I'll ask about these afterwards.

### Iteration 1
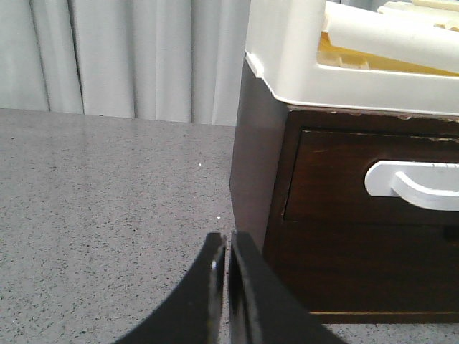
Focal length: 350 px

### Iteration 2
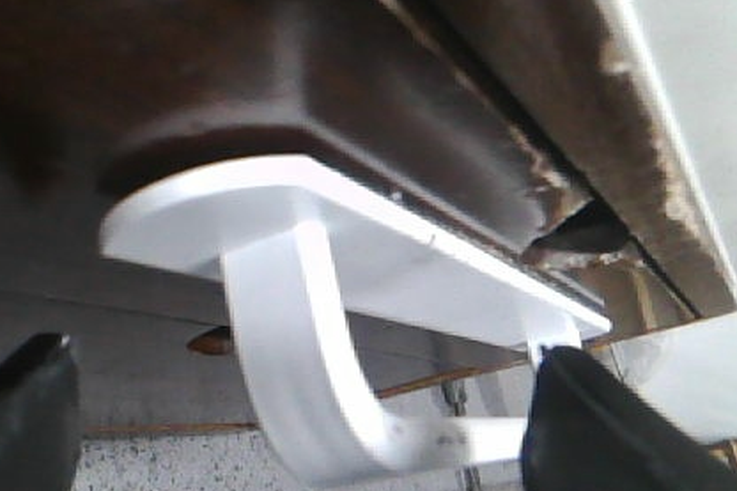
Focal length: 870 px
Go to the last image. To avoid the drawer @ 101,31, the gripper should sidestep right.
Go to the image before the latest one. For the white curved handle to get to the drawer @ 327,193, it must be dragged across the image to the left.
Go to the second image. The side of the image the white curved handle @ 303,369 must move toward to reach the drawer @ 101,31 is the left.
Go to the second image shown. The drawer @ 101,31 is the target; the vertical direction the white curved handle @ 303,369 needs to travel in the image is up.
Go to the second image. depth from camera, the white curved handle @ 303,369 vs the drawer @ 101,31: farther
